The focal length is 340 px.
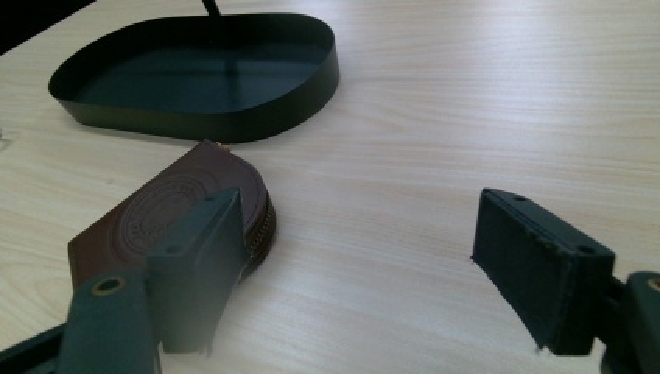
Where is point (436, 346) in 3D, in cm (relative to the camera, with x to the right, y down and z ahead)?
(4.6, 6.9, 14.6)

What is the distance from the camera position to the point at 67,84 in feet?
1.15

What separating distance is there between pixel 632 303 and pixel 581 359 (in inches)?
3.25

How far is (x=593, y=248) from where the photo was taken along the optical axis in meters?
0.07

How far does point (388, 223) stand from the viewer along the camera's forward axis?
0.625ft

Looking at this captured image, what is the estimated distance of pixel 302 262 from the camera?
0.18 meters

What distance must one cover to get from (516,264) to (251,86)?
275 millimetres

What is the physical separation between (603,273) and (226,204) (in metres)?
0.08

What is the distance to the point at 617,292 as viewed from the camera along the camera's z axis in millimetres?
65

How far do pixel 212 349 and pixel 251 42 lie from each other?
0.30 meters

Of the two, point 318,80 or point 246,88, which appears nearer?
point 318,80

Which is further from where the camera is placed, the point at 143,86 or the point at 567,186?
the point at 143,86

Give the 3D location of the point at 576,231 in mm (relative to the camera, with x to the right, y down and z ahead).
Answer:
(52, 9, 71)

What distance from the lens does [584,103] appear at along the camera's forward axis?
224 mm

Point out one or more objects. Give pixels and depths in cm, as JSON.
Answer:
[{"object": "black oval tray", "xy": [235, 119], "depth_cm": 24.1}, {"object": "brown leather pouch", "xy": [167, 212], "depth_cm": 18.2}]

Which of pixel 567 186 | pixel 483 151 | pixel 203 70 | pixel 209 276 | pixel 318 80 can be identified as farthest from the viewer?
pixel 203 70

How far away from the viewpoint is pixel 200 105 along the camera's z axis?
301 mm

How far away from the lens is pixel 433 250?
0.18 metres
